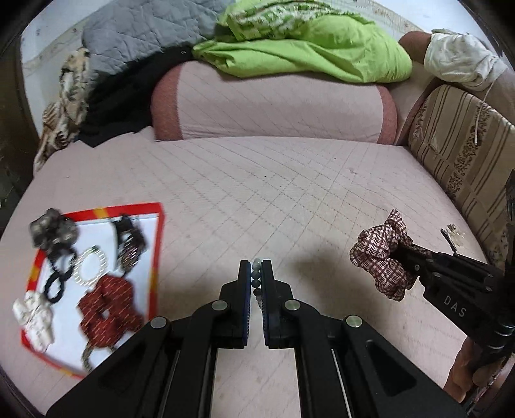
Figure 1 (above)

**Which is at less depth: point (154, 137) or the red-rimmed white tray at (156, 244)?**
The red-rimmed white tray at (156, 244)

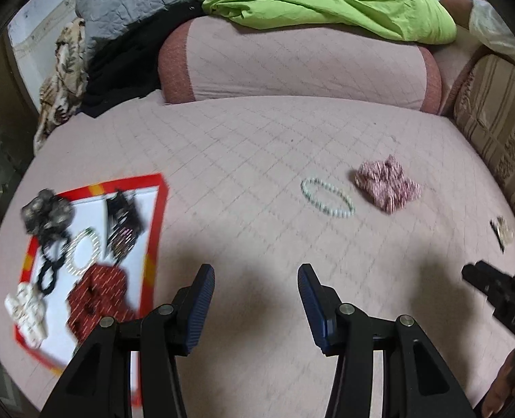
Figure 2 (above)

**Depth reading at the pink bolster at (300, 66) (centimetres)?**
38.8 cm

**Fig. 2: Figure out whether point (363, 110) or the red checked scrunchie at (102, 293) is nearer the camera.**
The red checked scrunchie at (102, 293)

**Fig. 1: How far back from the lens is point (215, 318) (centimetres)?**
7.3 cm

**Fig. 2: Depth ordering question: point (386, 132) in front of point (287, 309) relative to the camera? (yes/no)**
No

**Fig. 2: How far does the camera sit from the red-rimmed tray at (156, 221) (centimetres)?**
21.6 cm

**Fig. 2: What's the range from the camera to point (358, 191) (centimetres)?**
25.4 cm

